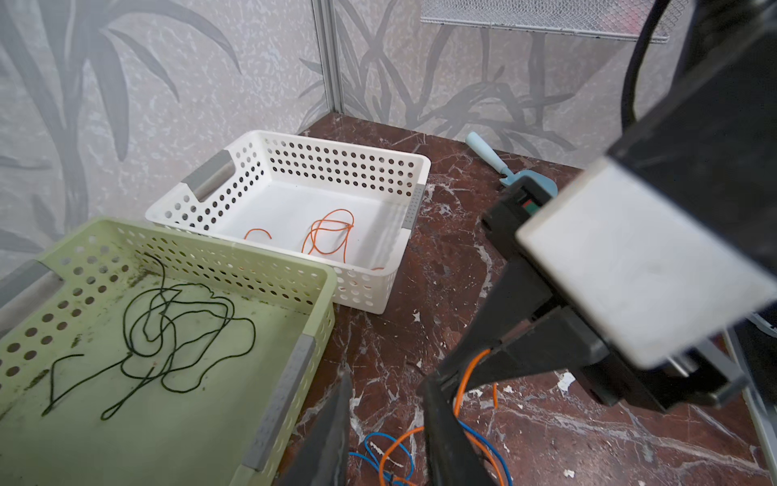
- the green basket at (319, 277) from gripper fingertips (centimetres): 18.3
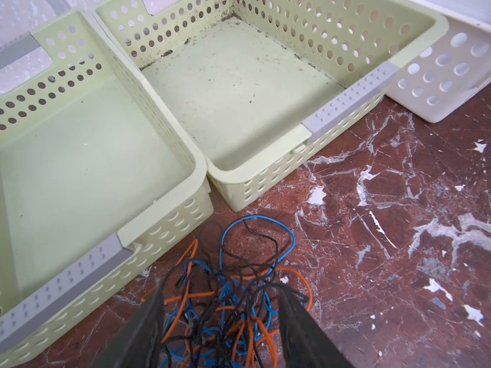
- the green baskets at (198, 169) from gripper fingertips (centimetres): 6.6
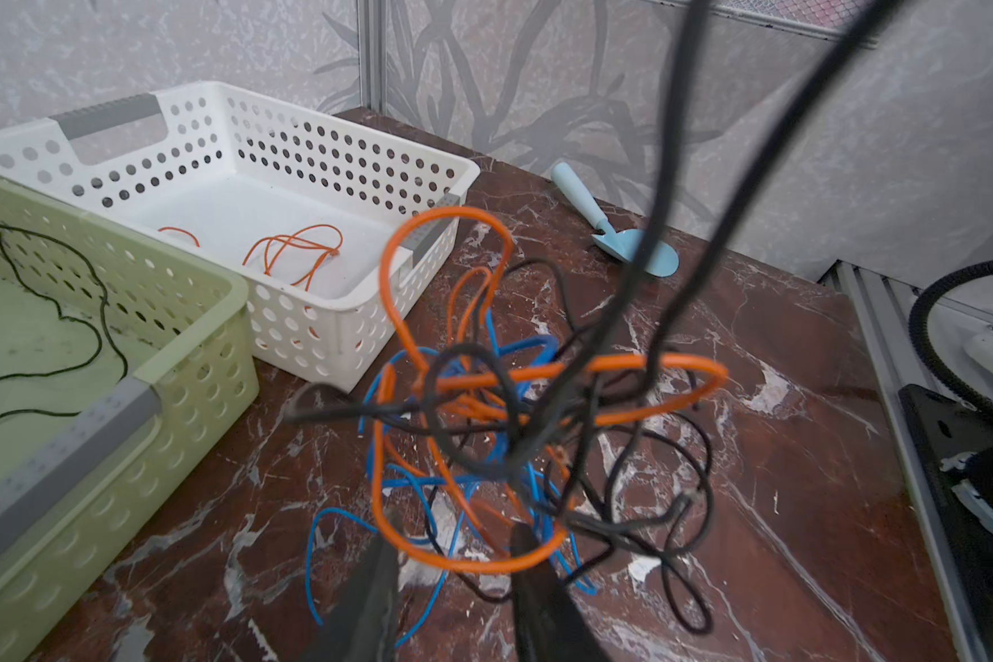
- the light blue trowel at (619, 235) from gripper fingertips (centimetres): 41.5
